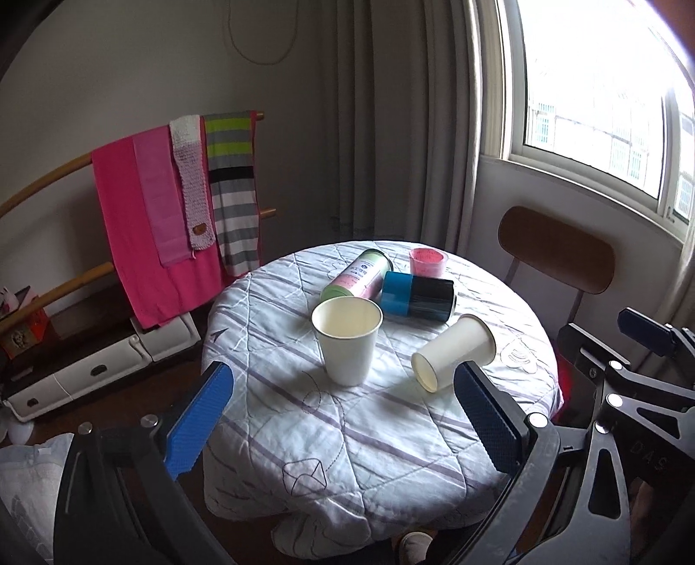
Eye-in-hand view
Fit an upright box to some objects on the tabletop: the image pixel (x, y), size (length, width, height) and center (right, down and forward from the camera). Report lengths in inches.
white paper cup: [346, 328], [2.9, 2.6, 3.2], [-0.1, 2.8, 11.9] in

